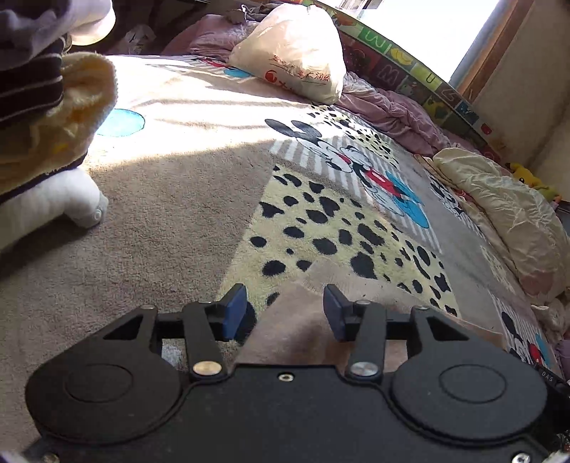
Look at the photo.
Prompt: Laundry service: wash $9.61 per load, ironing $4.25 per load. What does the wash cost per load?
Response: $9.61 per load

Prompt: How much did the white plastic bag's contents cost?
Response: The photo doesn't show what the contents of the bag cost, so I can't tell.

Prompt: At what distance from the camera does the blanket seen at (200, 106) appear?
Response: About 14.8 inches

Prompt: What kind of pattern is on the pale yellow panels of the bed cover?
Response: The pale yellow panels are covered in dark, irregular spots.

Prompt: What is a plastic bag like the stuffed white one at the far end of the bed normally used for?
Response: It is normally used for carrying or storing things.

